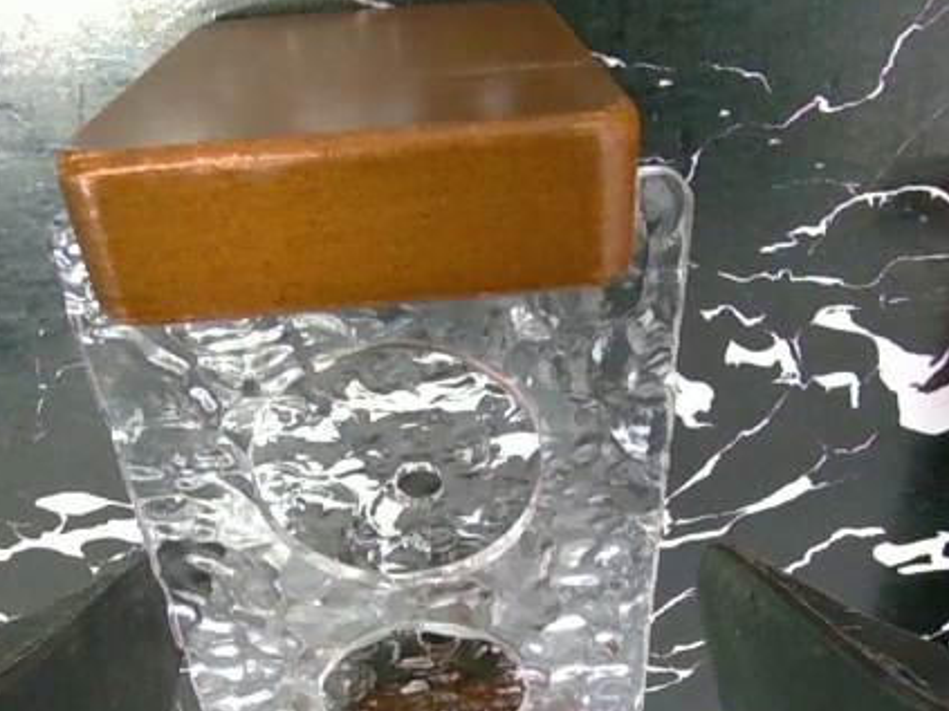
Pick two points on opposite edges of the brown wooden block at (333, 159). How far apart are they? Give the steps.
Actual size ≈ 5.8 cm
Edge pixels: (62, 183), (636, 133)
Size in the image = √((636 − 62)² + (183 − 133)²) = 576 px
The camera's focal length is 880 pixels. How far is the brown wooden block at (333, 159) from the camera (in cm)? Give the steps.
Depth = focal length × actual size / size in the image = 880 × 5.8 / 576 = 8.9 cm
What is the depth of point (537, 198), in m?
0.089
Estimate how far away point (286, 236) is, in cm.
9.1
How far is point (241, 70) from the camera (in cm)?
11.4
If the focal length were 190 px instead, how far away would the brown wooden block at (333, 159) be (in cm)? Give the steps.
Depth = focal length × actual size / size in the image = 190 × 5.8 / 576 = 1.9 cm
